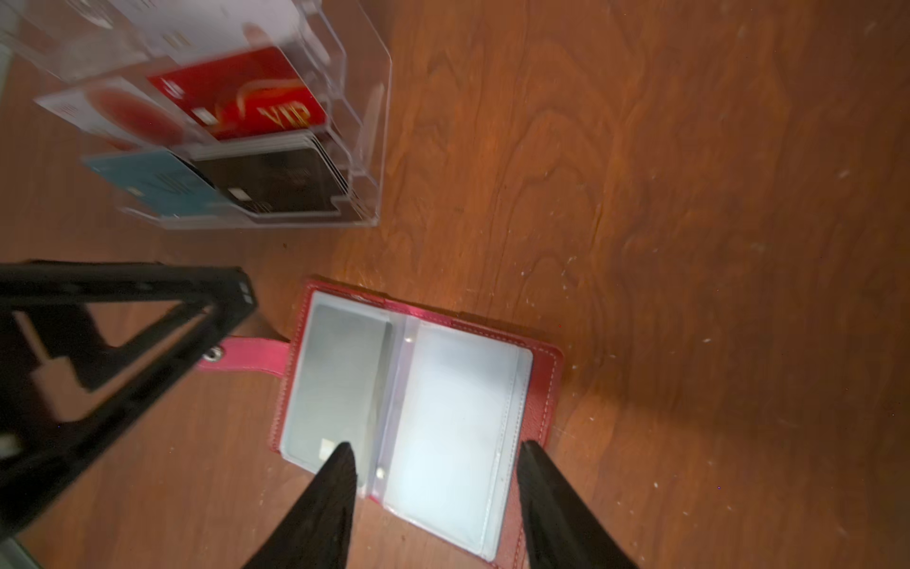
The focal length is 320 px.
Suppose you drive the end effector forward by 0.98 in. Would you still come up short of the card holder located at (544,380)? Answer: yes
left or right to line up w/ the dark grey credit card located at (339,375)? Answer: left
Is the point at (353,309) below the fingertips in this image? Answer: no
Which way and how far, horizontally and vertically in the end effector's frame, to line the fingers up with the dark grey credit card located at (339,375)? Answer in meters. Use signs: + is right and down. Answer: -0.054, 0.043
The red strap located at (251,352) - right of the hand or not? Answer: no
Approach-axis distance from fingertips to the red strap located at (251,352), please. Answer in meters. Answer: 0.103
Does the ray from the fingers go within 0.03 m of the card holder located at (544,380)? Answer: no
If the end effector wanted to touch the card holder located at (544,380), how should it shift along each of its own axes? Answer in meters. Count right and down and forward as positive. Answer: 0.053, 0.021, 0.053
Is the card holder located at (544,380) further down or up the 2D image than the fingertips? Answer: up
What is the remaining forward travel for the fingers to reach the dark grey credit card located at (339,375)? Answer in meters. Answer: 0.081
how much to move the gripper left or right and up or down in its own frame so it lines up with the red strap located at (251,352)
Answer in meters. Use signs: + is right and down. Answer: -0.116, 0.045
